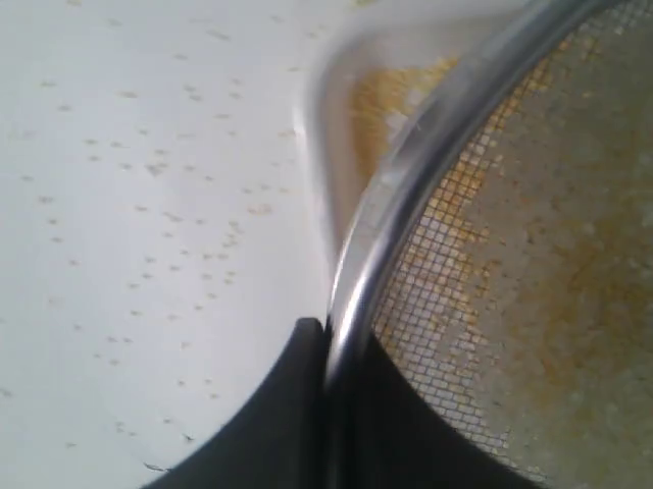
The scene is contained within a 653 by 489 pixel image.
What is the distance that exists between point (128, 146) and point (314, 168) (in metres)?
0.061

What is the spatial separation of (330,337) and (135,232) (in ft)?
0.340

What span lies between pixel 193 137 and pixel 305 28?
5.0 centimetres

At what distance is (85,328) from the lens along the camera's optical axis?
0.178 m

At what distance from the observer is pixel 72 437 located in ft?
0.618

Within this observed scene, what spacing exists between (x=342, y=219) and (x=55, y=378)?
0.118 m

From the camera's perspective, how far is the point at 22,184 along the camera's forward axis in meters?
0.164

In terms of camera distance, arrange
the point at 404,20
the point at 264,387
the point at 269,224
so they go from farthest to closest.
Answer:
the point at 269,224
the point at 404,20
the point at 264,387

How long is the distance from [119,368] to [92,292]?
1.19 inches

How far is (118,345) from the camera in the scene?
0.181m

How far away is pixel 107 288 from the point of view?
17.5 centimetres

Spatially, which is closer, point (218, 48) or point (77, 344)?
point (218, 48)

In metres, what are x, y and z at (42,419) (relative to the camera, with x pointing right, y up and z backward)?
(-0.103, -0.072, -0.185)

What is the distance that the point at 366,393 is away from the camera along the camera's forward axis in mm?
83

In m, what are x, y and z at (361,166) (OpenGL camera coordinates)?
(0.012, 0.019, -0.167)

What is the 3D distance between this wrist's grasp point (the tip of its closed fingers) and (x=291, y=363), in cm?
2.8

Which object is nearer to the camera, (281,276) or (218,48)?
(218,48)

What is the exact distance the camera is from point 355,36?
6.02 inches

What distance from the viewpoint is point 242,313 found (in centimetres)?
18.2

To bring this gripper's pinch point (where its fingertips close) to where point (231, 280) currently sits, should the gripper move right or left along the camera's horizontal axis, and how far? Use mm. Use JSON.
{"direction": "left", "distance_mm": 35}

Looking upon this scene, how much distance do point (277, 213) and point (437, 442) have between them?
4.48 inches

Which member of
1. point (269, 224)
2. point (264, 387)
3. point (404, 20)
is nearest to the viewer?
point (264, 387)

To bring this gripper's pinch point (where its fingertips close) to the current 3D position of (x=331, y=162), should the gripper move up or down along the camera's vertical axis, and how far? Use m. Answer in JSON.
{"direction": "up", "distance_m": 0.051}

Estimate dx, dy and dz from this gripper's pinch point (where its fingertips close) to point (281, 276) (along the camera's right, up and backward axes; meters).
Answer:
(-0.017, 0.012, -0.060)

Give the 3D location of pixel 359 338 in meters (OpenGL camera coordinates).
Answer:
(0.006, -0.021, -0.089)

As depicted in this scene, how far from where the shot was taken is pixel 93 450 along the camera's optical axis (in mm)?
190

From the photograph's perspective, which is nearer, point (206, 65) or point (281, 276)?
point (206, 65)
